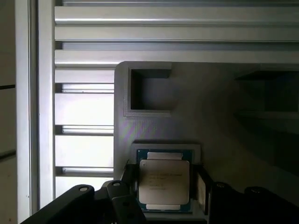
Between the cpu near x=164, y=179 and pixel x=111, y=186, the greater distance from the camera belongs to the cpu near x=164, y=179.
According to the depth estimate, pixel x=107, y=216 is 0.101 meters from the camera.
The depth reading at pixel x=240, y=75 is 0.155 meters.
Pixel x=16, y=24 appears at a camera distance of 0.168 meters.
